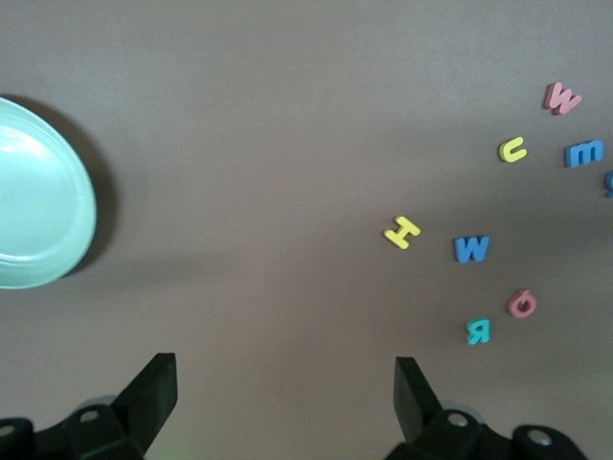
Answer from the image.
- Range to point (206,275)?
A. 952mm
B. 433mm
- B
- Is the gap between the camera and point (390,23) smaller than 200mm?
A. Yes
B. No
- B
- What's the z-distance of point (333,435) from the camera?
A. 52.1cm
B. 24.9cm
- A
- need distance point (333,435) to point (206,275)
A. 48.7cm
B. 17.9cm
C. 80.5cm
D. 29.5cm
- D
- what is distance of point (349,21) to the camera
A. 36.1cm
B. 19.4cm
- A
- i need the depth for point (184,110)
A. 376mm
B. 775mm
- A
